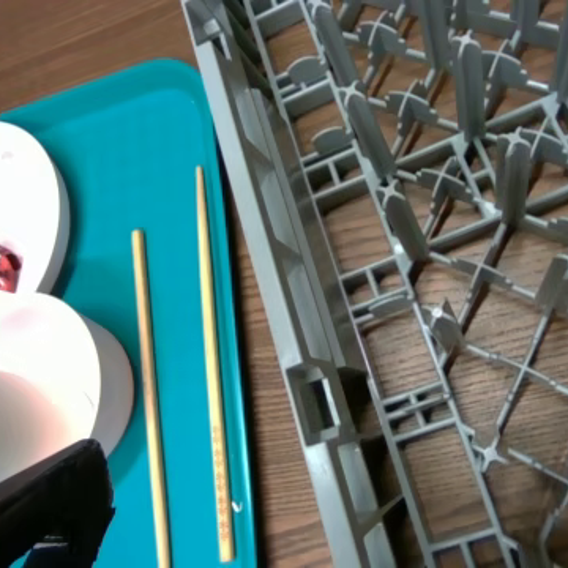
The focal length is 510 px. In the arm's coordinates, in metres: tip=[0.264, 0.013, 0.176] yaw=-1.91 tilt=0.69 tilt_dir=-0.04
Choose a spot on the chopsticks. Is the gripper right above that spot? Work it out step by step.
Chopsticks: pixel (209, 330)
Going straight down, the gripper lands at: (433, 428)
Error right in the image ≈ -0.132 m
Error up in the image ≈ 0.054 m
Image right, in the arm's axes = (cos(yaw), sin(yaw)) = (cos(-1.91), sin(-1.91)) = (-0.333, -0.943)
Image up, in the arm's axes = (-sin(yaw), cos(yaw)) = (0.943, -0.333)
Move = error right × image right + error up × image up = -0.132 × (-0.333, -0.943) + 0.054 × (0.943, -0.333) = (0.095, 0.106) m
Target = tip + move = (0.264, 0.013) + (0.095, 0.106) = (0.359, 0.119) m
Length of the move = √(0.095² + 0.106²) = 0.142 m
Lined up (within 0.02 m)? 0.142 ≥ 0.02, so no
